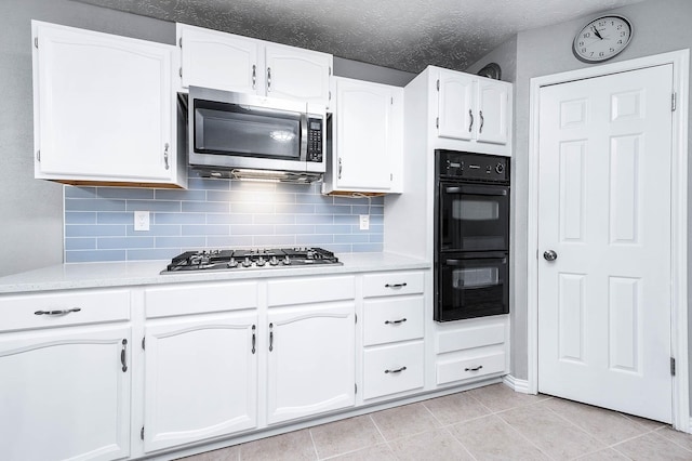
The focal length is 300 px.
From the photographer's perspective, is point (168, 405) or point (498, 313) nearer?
point (168, 405)

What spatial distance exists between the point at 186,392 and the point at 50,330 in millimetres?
649

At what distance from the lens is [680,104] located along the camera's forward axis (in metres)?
1.70

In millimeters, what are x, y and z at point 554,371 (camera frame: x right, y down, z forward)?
(1447, 981, 2076)

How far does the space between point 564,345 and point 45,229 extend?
3.38m

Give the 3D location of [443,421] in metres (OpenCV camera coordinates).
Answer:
(0.60, 1.18, 1.84)

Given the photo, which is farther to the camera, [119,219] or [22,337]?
[119,219]

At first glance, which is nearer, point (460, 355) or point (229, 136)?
point (229, 136)

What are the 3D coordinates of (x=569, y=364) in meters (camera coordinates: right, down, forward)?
(1.52, 0.91, 2.03)

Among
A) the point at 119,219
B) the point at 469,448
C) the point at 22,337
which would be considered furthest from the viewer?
the point at 119,219

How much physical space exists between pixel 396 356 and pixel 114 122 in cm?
212

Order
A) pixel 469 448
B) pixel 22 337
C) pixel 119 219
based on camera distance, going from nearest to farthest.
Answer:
pixel 22 337 < pixel 469 448 < pixel 119 219

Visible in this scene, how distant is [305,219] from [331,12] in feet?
4.59

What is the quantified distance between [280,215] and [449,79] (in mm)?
1542

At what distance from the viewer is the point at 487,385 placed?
2248mm

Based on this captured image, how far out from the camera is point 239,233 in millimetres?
2166

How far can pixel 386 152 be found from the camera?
87.7 inches

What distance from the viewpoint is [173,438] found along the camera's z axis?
148 centimetres

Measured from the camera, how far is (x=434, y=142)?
2041mm

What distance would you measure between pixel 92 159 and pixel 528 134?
272cm

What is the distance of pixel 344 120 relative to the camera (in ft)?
6.83

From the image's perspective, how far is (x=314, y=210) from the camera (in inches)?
93.4

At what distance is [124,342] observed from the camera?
141 centimetres
